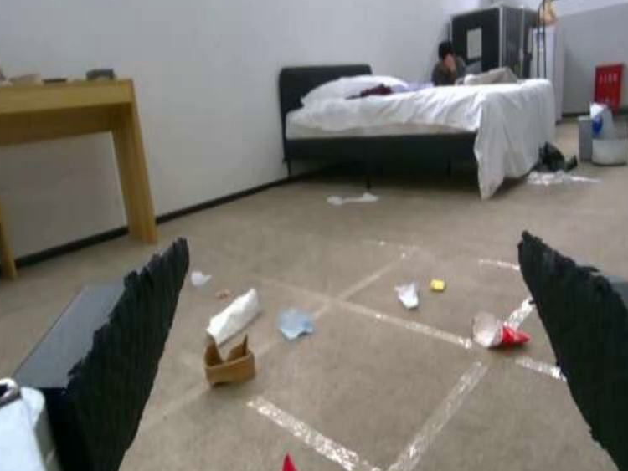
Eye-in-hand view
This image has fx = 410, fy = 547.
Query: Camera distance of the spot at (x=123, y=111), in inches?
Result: ~100.5 in.
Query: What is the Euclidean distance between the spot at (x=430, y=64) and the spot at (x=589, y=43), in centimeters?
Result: ~233.0 cm.
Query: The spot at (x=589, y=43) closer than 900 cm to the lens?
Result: Yep.
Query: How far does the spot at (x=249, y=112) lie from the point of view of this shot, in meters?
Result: ~3.579 m.
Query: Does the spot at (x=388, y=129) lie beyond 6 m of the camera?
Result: Nope.
